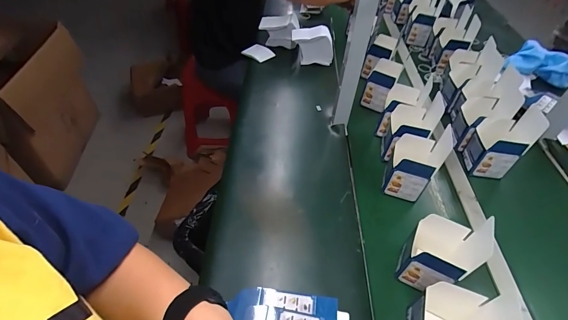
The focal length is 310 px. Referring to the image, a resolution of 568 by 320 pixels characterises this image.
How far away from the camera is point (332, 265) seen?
61.3cm

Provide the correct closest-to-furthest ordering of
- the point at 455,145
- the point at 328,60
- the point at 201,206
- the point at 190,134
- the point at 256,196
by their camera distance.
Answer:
1. the point at 256,196
2. the point at 455,145
3. the point at 201,206
4. the point at 328,60
5. the point at 190,134

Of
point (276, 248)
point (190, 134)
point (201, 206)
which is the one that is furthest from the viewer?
point (190, 134)

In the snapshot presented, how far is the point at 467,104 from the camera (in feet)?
2.551

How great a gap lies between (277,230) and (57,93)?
4.830ft

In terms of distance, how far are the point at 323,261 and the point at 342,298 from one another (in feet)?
0.260

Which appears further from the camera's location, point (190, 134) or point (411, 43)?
point (190, 134)

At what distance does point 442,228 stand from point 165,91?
1738mm

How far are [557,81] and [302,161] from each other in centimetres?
85.1

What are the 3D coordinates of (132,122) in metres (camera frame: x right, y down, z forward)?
(-0.899, -0.223, 1.849)

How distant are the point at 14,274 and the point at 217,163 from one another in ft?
4.375

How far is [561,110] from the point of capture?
2.517 ft

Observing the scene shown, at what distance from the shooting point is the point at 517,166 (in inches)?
29.10

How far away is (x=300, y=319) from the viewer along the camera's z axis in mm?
494

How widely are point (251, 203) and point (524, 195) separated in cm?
63.2

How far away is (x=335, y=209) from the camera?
68.5 cm

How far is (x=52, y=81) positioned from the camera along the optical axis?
151.3 centimetres

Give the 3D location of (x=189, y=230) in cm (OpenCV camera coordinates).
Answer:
(-26.0, 19.4, 85.6)

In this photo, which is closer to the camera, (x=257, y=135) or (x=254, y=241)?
(x=254, y=241)

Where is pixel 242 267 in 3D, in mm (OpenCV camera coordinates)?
(-81, 207, 601)

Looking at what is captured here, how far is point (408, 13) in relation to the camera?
44.67 inches

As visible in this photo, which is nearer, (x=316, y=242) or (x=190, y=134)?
(x=316, y=242)

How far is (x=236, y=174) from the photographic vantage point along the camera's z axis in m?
0.746
